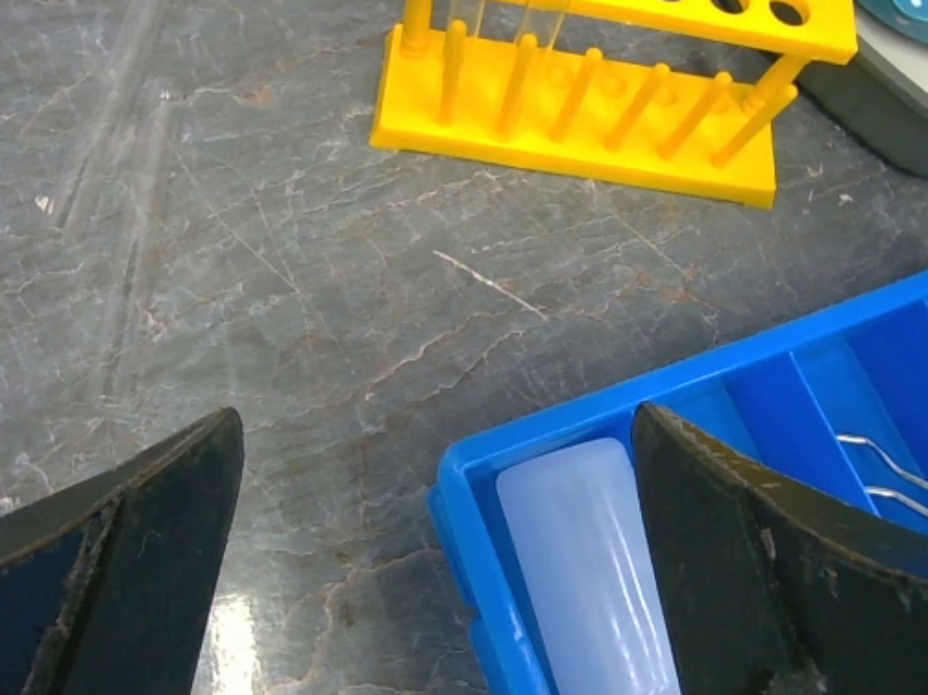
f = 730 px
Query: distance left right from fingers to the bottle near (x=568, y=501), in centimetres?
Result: Roughly 5.2 cm to the right.
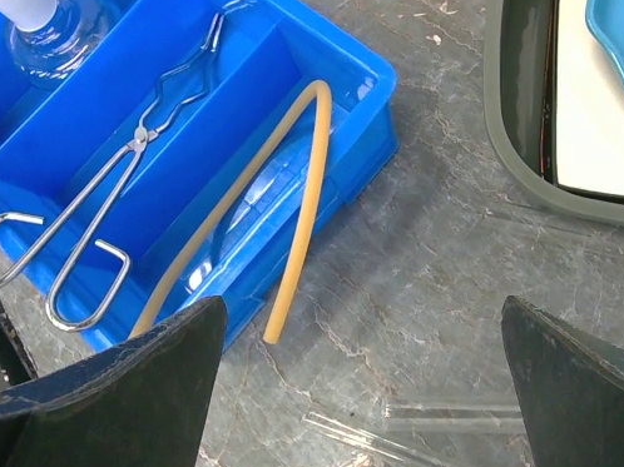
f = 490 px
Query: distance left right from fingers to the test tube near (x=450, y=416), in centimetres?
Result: Roughly 5.0 cm to the right.
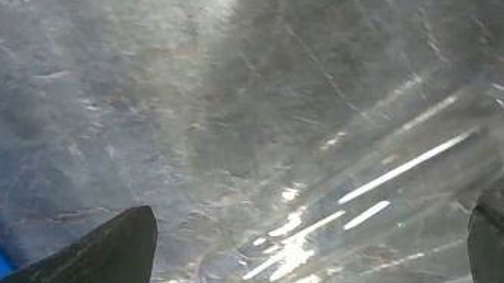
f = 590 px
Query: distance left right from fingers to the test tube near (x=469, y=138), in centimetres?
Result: Roughly 3.7 cm to the right.
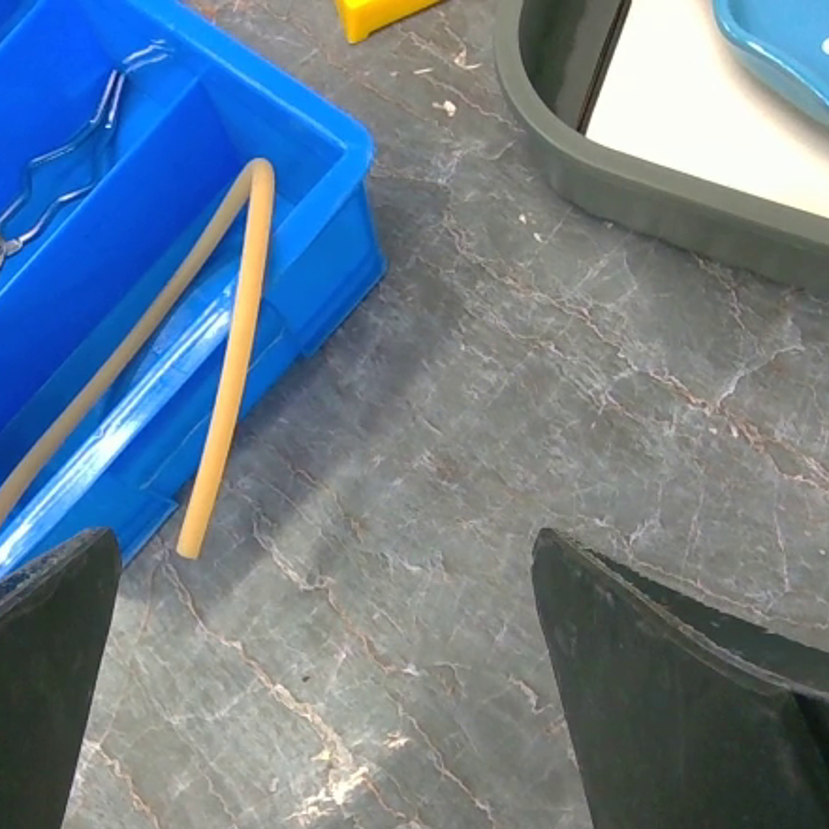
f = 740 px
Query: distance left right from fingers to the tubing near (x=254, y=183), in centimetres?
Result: Roughly 2.3 cm to the left.
